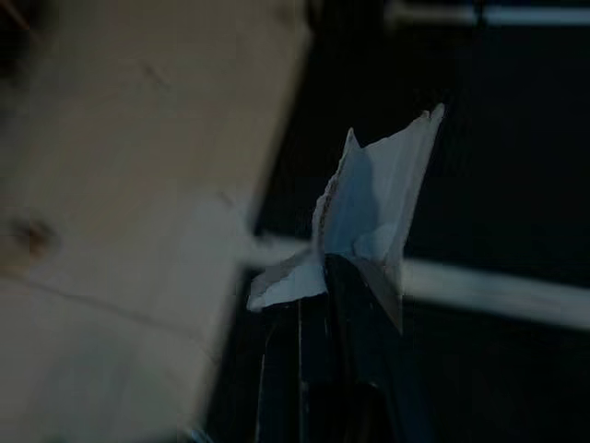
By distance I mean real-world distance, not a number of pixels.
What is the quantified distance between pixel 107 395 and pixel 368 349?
96.8 centimetres

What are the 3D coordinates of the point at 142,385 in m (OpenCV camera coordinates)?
(-0.339, 0.376, 0.834)

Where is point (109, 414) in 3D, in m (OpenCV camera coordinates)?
(-0.410, 0.439, 0.829)

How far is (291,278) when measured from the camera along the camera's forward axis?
9.6 centimetres

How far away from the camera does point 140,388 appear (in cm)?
83.4

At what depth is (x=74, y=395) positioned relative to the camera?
859 millimetres

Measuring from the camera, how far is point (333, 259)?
0.328 ft

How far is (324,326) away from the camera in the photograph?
7.7 cm

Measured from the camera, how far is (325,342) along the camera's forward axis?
74 mm

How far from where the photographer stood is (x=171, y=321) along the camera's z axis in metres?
0.861

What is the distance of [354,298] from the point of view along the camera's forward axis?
0.080 meters

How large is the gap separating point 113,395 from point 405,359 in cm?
96.2

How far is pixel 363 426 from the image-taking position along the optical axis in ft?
0.212

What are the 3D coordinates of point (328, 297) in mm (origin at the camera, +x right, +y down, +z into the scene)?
(8, 18, 83)
